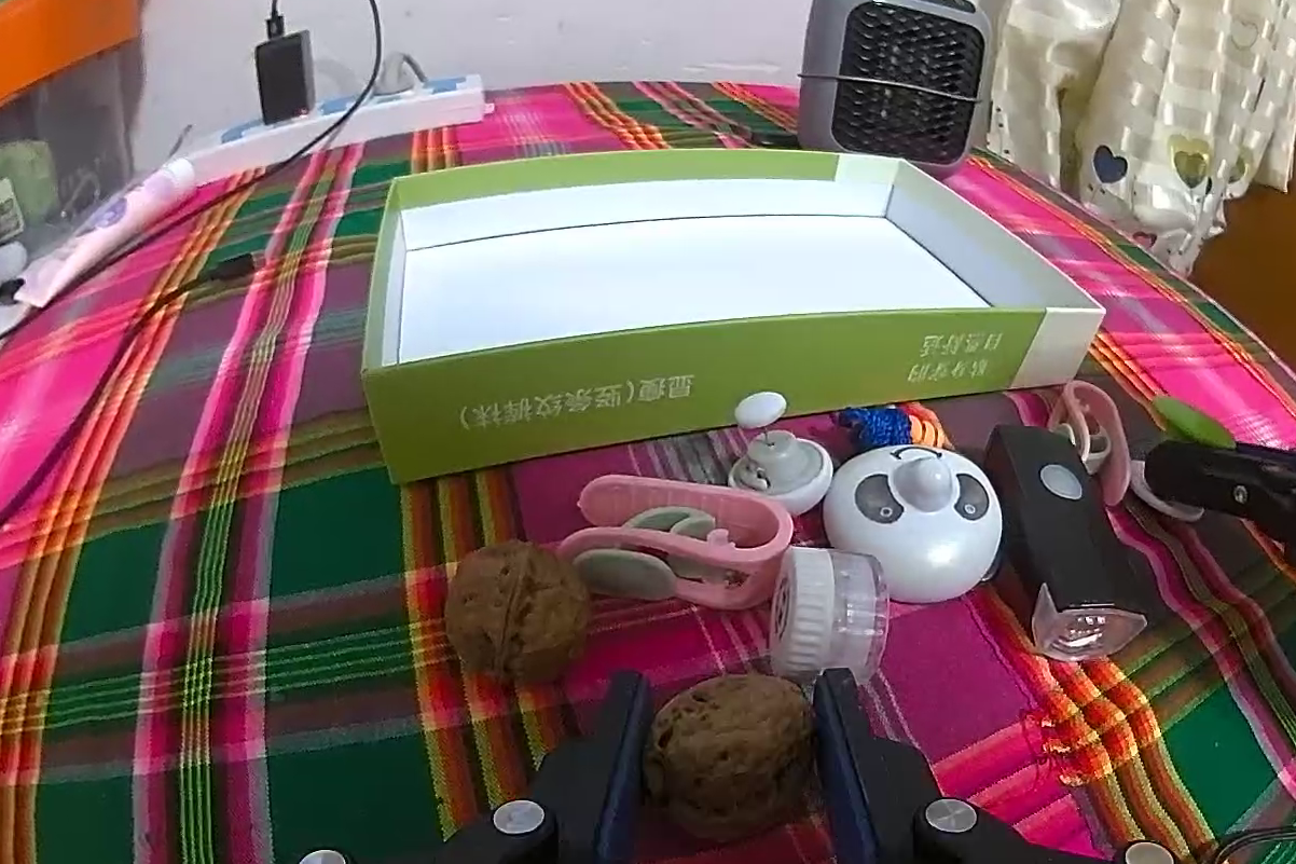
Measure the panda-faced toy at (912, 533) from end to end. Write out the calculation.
Real span ≈ 3.8 cm
Opposite edges: (912, 446), (912, 602)
Span in pixels = 602 − 446 = 156 px
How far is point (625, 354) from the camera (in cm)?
15.1
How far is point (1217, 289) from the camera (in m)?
0.82
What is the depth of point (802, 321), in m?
0.16
